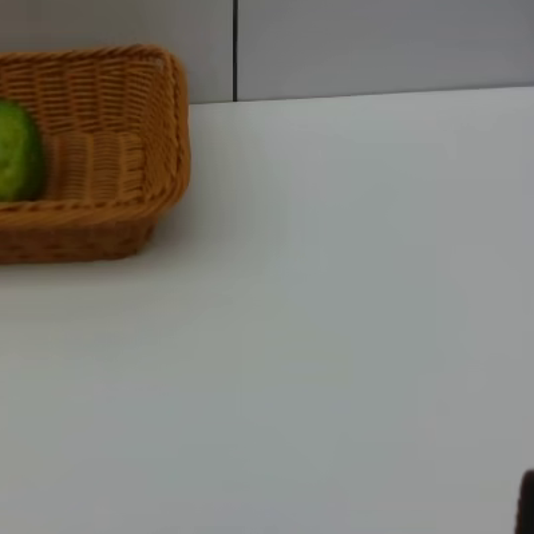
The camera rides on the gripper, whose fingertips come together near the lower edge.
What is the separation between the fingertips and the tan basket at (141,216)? About 37.0 centimeters from the tan basket at (141,216).
